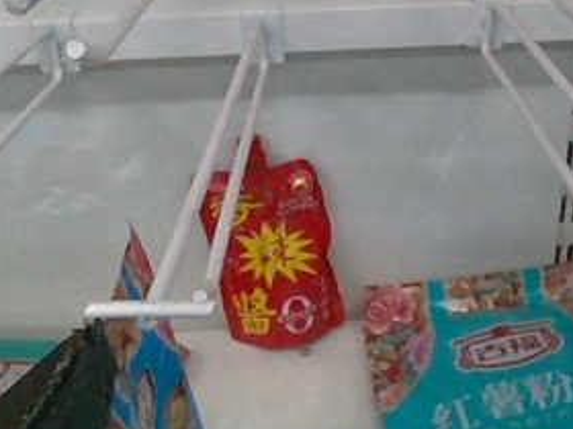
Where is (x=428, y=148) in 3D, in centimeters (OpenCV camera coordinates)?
(10.6, -4.9, 60.3)

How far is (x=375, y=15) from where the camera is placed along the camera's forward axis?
0.520 metres

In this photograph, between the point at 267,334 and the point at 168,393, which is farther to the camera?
the point at 267,334

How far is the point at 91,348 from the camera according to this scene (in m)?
0.096

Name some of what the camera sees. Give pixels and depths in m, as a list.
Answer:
- red pouch [275,260]: 0.632 m

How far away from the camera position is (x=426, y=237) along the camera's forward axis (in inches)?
25.47

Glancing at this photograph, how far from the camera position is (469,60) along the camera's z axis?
0.565 meters

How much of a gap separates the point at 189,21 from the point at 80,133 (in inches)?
5.01

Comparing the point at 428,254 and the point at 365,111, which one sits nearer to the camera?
the point at 365,111

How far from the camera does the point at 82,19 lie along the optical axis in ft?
1.694

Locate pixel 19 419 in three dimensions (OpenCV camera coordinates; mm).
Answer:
(-26, 20, 83)

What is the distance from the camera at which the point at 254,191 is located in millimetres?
606

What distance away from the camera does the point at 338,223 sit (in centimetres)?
63.8

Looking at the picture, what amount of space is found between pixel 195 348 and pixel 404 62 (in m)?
0.283

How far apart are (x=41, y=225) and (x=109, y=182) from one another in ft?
0.213

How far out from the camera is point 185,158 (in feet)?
1.985

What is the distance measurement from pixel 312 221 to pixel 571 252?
0.742 feet

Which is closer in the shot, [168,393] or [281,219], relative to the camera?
[168,393]
